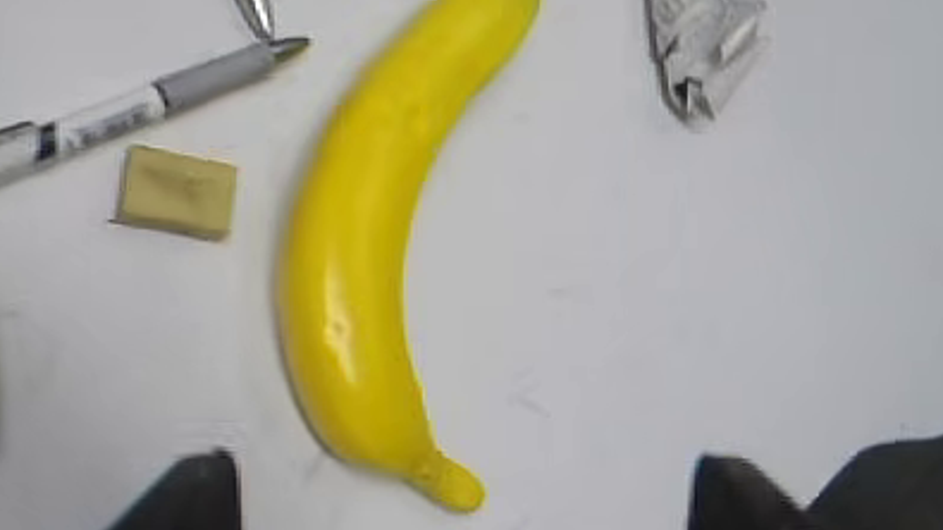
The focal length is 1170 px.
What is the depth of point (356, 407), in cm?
32.9
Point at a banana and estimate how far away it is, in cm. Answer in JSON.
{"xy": [337, 285], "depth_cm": 33.4}
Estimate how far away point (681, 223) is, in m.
0.428
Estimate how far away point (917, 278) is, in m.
0.470
